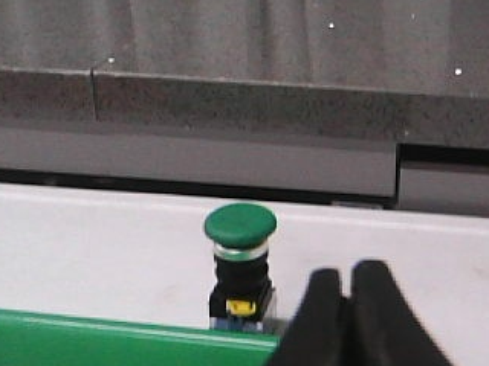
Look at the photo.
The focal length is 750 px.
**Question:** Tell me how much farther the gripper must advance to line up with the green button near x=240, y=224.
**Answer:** Around 24.8 cm.

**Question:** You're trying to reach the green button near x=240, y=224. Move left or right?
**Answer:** Left.

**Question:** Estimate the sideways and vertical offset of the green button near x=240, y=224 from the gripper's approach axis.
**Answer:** Left 5.8 cm, down 11.9 cm.

